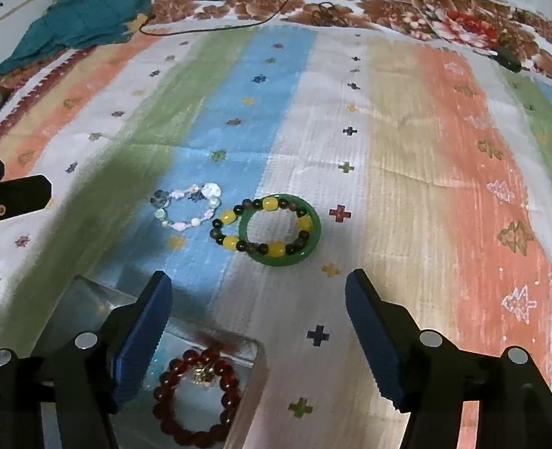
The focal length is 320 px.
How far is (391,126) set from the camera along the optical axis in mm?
359

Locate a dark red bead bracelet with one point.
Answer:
(196, 400)

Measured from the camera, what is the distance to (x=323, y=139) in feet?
1.136

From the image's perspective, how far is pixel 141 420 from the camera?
0.186 meters

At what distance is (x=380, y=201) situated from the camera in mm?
291

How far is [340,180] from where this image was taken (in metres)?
0.309

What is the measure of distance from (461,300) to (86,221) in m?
0.367

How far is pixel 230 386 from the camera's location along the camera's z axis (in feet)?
0.665

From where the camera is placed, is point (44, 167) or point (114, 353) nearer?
point (114, 353)

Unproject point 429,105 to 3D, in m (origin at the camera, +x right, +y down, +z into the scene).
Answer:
(0.216, -0.161, 0.387)

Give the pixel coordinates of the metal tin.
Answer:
[234,431]

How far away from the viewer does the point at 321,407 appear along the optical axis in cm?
19.2

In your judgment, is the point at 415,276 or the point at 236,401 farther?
the point at 415,276

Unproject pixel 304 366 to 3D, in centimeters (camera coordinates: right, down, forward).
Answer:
(2.1, 10.2, 21.2)

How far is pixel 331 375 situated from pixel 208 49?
0.544m

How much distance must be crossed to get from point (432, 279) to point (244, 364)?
0.542ft

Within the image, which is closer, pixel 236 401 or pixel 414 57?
pixel 236 401

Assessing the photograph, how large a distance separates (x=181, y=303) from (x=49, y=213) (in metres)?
0.205

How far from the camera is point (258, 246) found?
26.5 cm
